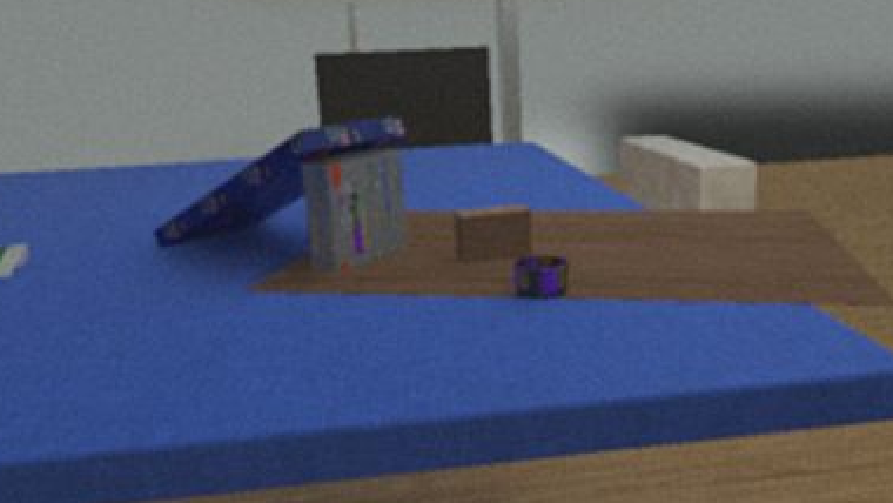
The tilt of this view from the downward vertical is 75 degrees.
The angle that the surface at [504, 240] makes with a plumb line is 0 degrees.
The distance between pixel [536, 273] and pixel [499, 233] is 0.121 m.
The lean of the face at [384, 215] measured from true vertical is 0 degrees.
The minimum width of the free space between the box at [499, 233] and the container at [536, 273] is 0.082 m.
